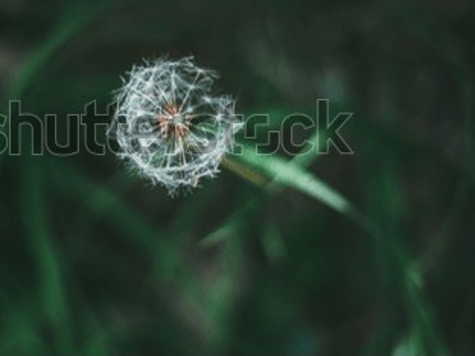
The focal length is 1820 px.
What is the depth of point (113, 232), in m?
0.649
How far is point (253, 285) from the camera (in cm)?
64.7
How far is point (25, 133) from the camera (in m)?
0.613
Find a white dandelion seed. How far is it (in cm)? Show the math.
Location: (172, 123)
Opposite edges: (146, 63), (198, 181)
Span in the image = √((198 − 146)² + (181 − 63)²) = 129 px
Actual span ≈ 4.2 cm
Distance from the camera = focal length × actual span ÷ span in the image = 1820 × 4.2 ÷ 129 = 59.3 cm
